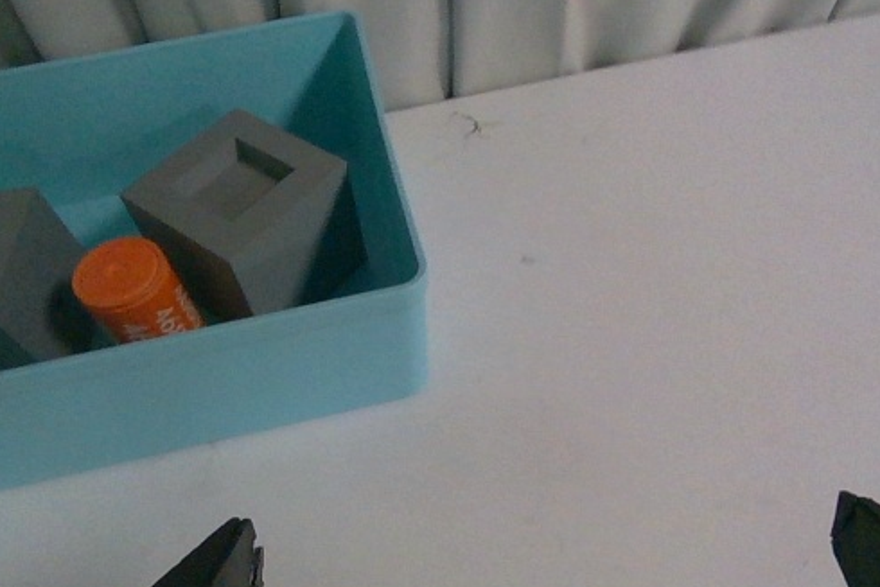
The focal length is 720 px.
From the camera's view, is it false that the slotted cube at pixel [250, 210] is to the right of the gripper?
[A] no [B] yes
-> B
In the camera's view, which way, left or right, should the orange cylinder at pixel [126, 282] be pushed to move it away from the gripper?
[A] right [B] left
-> B
